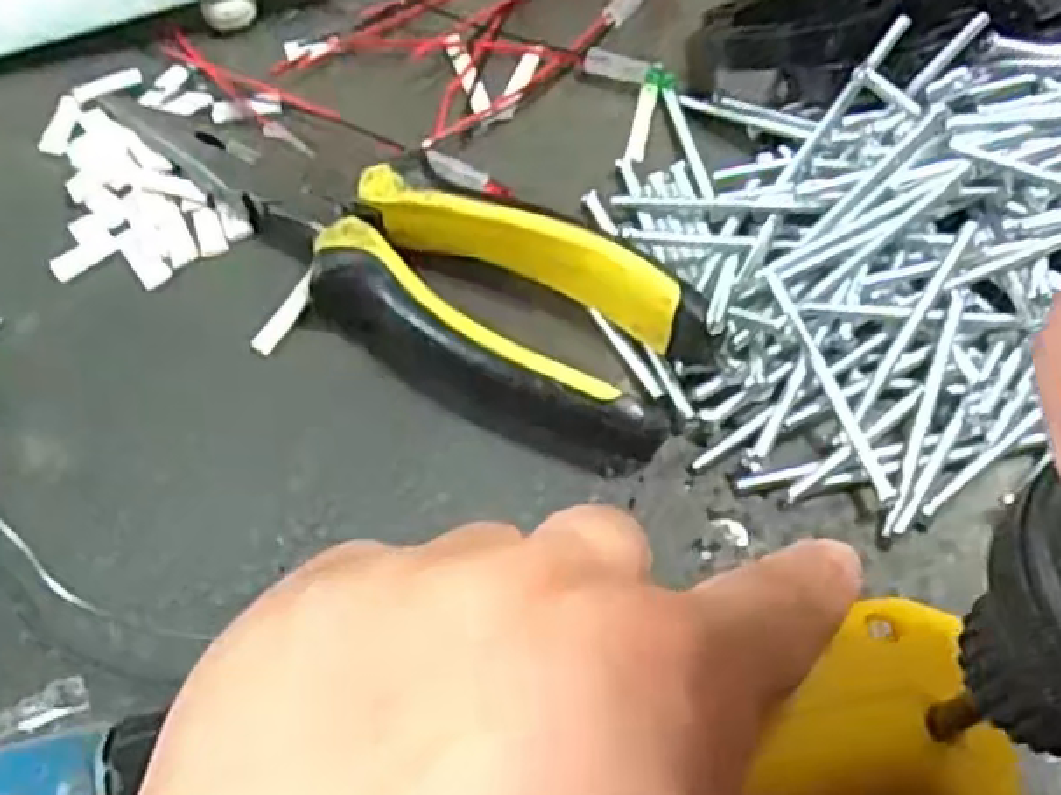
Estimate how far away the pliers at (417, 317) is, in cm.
28.9
